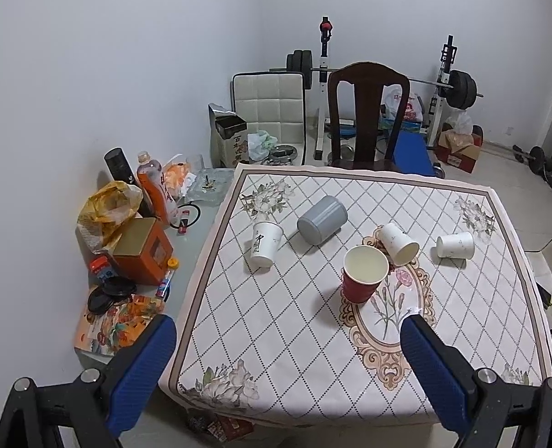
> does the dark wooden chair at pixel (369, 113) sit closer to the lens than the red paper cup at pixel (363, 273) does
No
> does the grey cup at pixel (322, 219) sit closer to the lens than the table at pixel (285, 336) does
No
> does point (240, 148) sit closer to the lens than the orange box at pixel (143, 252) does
No
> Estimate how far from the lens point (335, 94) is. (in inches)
Approximately 48.7in.
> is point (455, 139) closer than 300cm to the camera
Yes
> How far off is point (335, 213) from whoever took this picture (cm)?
It's 64.8cm away.
